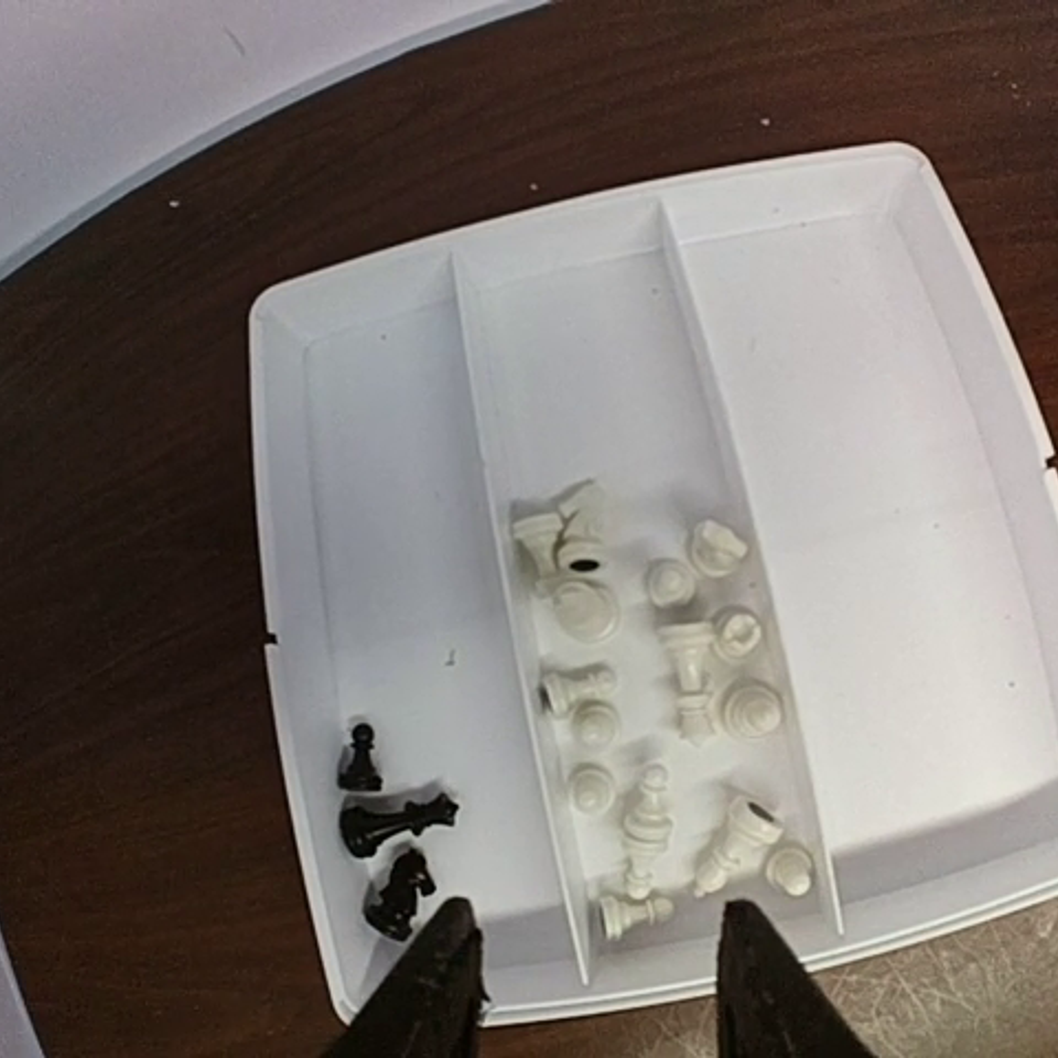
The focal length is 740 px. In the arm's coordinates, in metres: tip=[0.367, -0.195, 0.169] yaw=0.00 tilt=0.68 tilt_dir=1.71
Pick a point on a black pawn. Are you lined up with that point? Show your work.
Black pawn: pixel (360, 776)
Spot straight below the gripper: (650, 820)
Gap right in the picture ≈ -0.101 m
Gap up in the picture ≈ 0.011 m
Picture right, in the arm's axes = (cos(yaw), sin(yaw)) = (cos(0.00), sin(0.00)) = (1.000, 0.000)
Picture up, in the arm's axes = (-sin(yaw), cos(yaw)) = (0.000, 1.000)
Move = gap right × picture right + gap up × picture up = -0.101 × (1.000, 0.000) + 0.011 × (0.000, 1.000) = (-0.101, 0.011) m
New position = tip + move = (0.367, -0.195) + (-0.101, 0.011) = (0.266, -0.184) m
Distance to move = √((-0.101)² + 0.011²) = 0.102 m
Lined up (within 0.02 m)? 0.102 ≥ 0.02, so no
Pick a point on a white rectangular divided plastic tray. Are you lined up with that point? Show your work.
White rectangular divided plastic tray: pixel (765, 347)
Spot straight below the gripper: (650, 820)
Gap right in the picture ≈ 0.045 m
Gap up in the picture ≈ 0.170 m
Picture right, in the arm's axes = (cos(yaw), sin(yaw)) = (cos(0.00), sin(0.00)) = (1.000, 0.000)
Picture up, in the arm's axes = (-sin(yaw), cos(yaw)) = (0.000, 1.000)
Move = gap right × picture right + gap up × picture up = 0.045 × (1.000, 0.000) + 0.170 × (0.000, 1.000) = (0.045, 0.170) m
New position = tip + move = (0.367, -0.195) + (0.045, 0.170) = (0.412, -0.025) m
Distance to move = √(0.045² + 0.170²) = 0.176 m
Lined up (within 0.02 m)? 0.176 ≥ 0.02, so no
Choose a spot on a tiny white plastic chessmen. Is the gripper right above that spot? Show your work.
Tiny white plastic chessmen: pixel (717, 552)
Spot straight below the gripper: (650, 820)
Gap right in the picture ≈ 0.022 m
Gap up in the picture ≈ 0.087 m
Picture right, in the arm's axes = (cos(yaw), sin(yaw)) = (cos(0.00), sin(0.00)) = (1.000, 0.000)
Picture up, in the arm's axes = (-sin(yaw), cos(yaw)) = (0.000, 1.000)
Move = gap right × picture right + gap up × picture up = 0.022 × (1.000, 0.000) + 0.087 × (0.000, 1.000) = (0.022, 0.087) m
New position = tip + move = (0.367, -0.195) + (0.022, 0.087) = (0.389, -0.108) m
Distance to move = √(0.022² + 0.087²) = 0.090 m
Lined up (within 0.02 m)? 0.090 ≥ 0.02, so no
